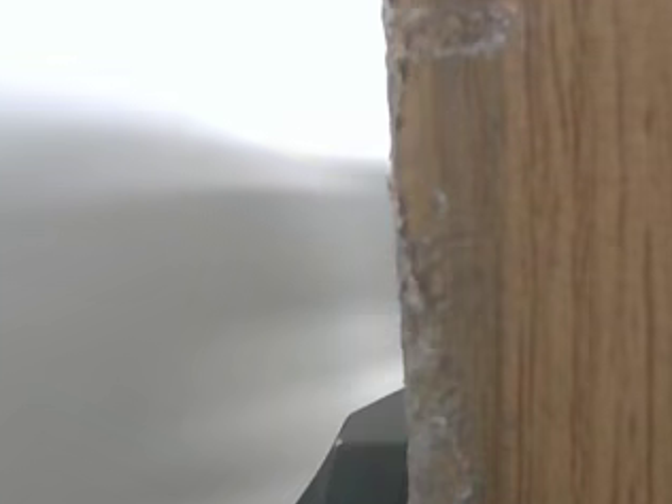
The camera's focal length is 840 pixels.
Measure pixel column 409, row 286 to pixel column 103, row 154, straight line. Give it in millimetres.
156 millimetres
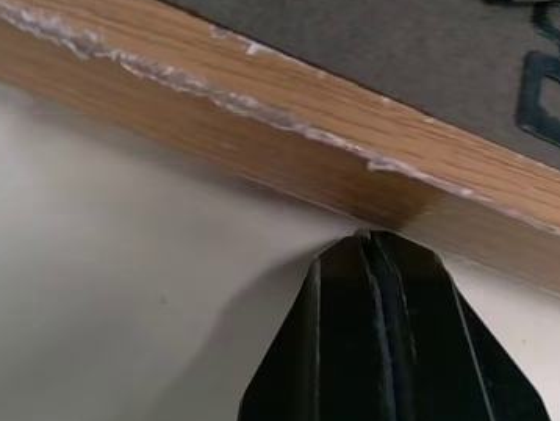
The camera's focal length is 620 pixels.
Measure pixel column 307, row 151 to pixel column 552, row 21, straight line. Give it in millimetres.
52 millimetres
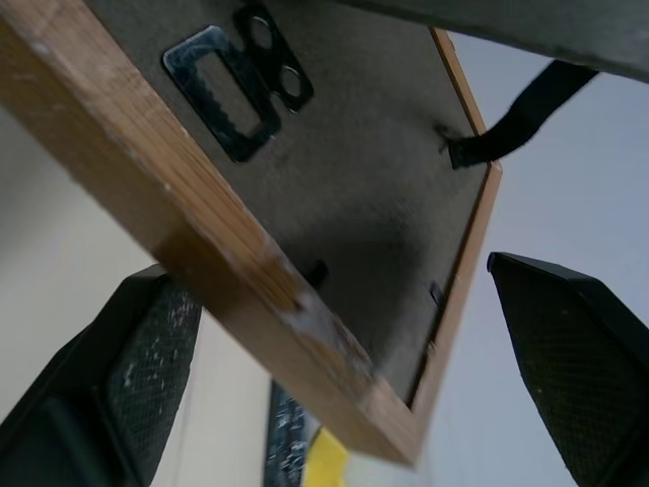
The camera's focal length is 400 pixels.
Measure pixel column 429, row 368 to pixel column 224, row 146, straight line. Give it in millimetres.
88 millimetres
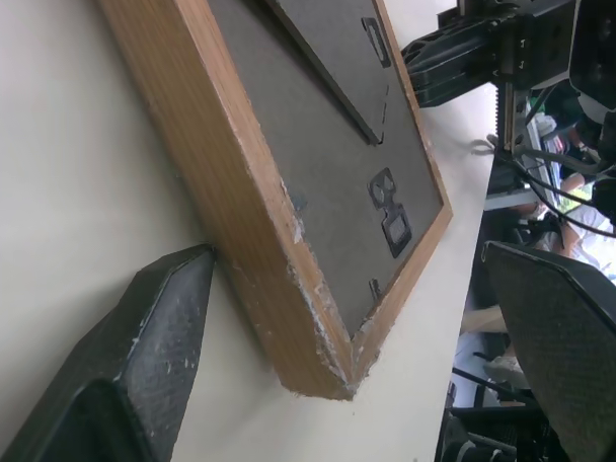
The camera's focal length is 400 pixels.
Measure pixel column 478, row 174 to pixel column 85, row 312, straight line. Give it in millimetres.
308 millimetres
